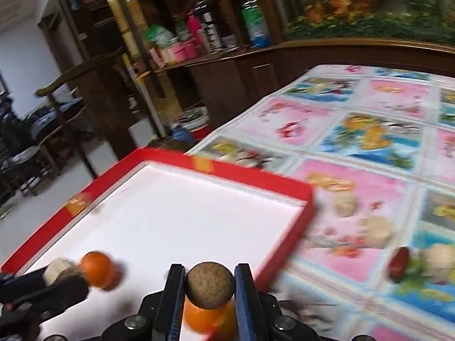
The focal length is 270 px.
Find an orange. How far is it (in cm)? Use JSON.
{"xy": [98, 267], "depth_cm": 20.7}
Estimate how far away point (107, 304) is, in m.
0.208
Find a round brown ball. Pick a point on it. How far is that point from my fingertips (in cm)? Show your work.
Where the fingertips would meet: at (209, 279), depth ≈ 12.9 cm
Round brown ball: at (209, 280), depth ≈ 10.7 cm
Ahead = object depth − fingertip depth = 10.7 − 12.9 = -2.2 cm
Right of the fingertips ≈ 0.0 cm
Down from the fingertips ≈ -0.6 cm
Distance = √(ahead² + right² + down²) = √((-2.2)² + 0.0² + (-0.6)²) = 2.3 cm
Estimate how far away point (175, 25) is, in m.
1.756
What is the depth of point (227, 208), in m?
0.258
